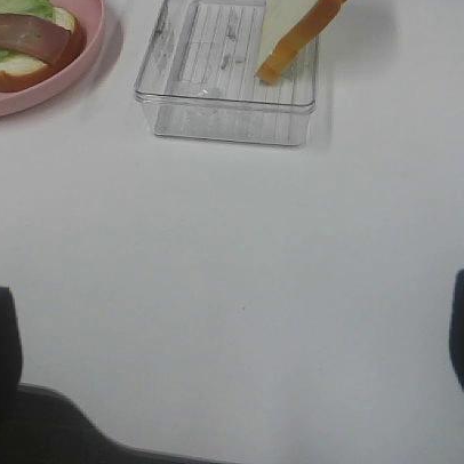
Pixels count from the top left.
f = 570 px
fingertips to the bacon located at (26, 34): 16.1 in
